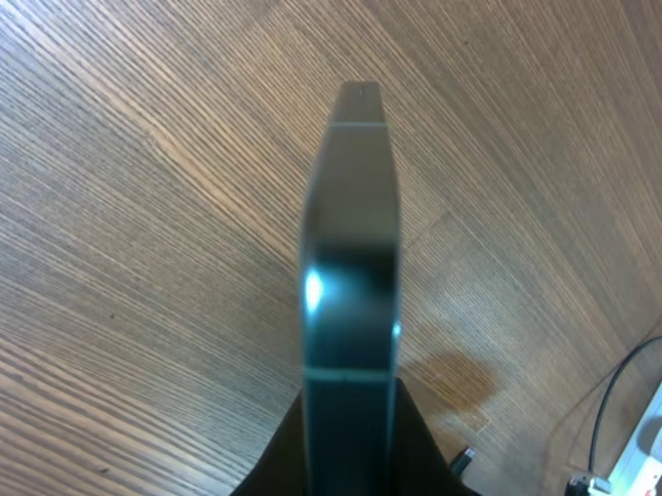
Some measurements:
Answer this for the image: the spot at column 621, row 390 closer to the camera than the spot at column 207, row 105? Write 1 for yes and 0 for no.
0
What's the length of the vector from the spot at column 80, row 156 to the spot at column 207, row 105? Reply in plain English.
As the crow flies, the spot at column 80, row 156 to the spot at column 207, row 105 is 2.6 in.
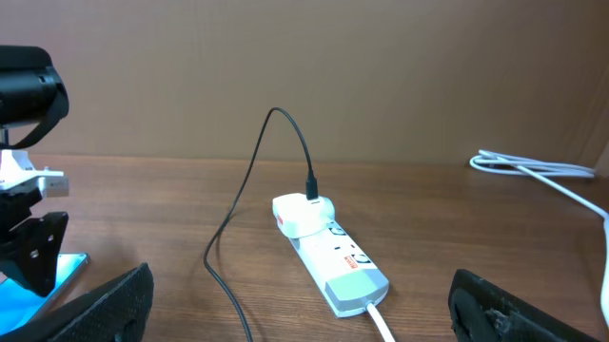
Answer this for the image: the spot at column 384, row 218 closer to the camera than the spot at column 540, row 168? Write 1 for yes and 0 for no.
1
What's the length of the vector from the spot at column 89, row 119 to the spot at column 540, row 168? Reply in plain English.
As the crow flies, the spot at column 89, row 119 to the spot at column 540, row 168 is 35.9 in.
